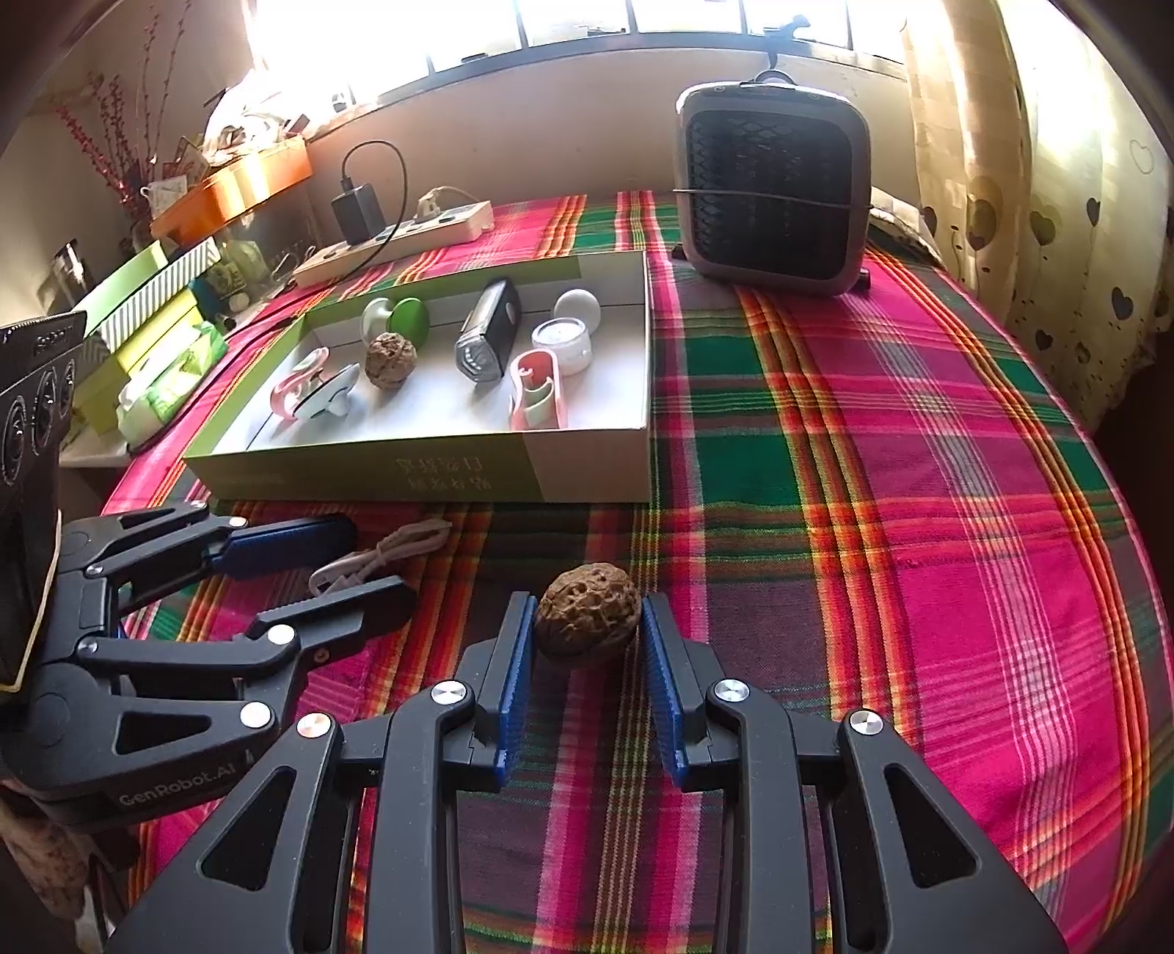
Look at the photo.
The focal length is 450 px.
Please state where the brown wrinkled walnut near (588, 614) is relative to the camera as three numbers (x, y, z) in millimetres, using axes x right, y down, z forward.
=> (1, 29, 106)
